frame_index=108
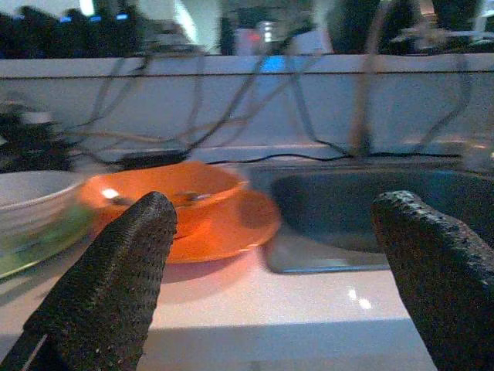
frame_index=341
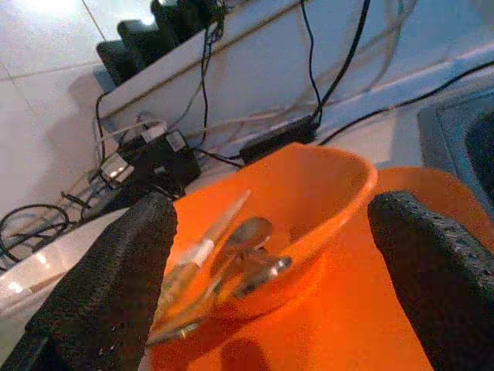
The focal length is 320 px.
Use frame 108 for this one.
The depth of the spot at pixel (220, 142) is 72.4cm.
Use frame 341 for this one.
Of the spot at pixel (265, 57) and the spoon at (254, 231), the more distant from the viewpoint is the spot at pixel (265, 57).
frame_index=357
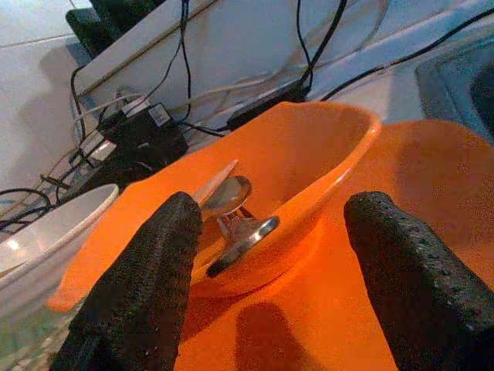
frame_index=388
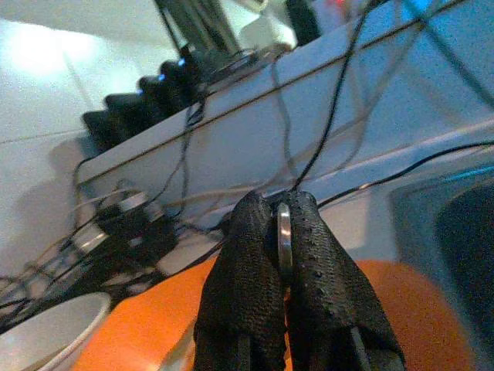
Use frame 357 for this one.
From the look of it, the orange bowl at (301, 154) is 22.0cm from the camera.
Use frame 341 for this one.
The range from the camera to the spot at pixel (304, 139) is 50.1cm.
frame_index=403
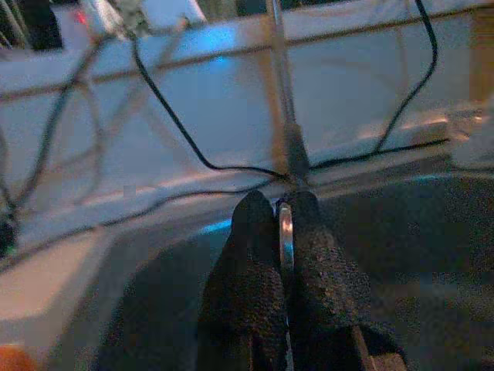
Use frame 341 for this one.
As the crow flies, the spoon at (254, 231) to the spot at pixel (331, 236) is 13.2cm.
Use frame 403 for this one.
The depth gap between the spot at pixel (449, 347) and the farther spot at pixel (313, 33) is 5.7cm.
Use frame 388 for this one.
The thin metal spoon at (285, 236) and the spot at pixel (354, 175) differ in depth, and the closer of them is the thin metal spoon at (285, 236).
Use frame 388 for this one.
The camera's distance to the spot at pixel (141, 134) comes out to 61.2cm.
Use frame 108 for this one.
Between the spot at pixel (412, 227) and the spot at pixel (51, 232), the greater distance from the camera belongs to the spot at pixel (51, 232).
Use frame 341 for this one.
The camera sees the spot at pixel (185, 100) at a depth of 62.0cm.
